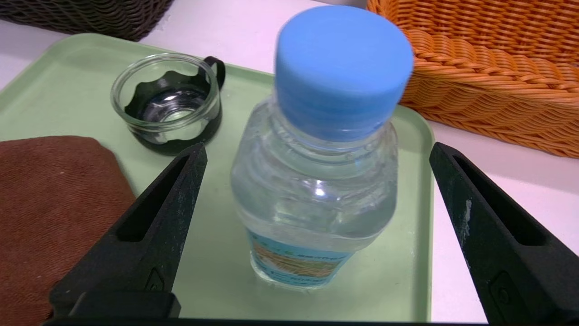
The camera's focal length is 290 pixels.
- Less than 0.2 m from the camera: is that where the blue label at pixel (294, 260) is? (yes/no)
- Yes
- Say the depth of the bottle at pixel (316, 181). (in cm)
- Roughly 8.8 cm.
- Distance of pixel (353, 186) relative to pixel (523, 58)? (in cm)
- About 36.2 cm, straight-line.
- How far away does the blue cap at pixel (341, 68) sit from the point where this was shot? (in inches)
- The depth is 2.4 in.
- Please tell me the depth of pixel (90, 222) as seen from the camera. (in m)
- Somewhere near 0.160 m.
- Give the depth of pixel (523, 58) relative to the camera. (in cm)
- Depth: 32.8 cm.
